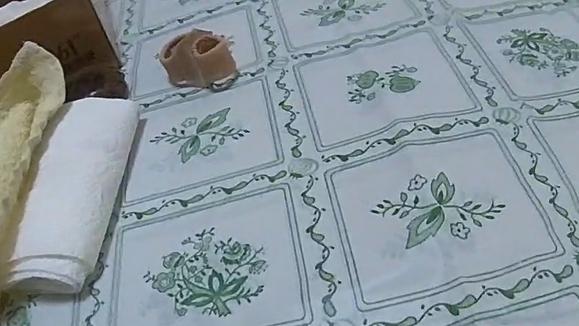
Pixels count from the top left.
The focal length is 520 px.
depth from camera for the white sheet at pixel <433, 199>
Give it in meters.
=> 0.199 meters
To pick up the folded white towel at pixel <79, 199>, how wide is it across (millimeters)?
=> 46 millimeters
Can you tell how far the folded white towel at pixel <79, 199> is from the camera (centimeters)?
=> 23.7 centimeters
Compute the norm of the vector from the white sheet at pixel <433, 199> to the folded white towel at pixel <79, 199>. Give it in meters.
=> 0.157 meters
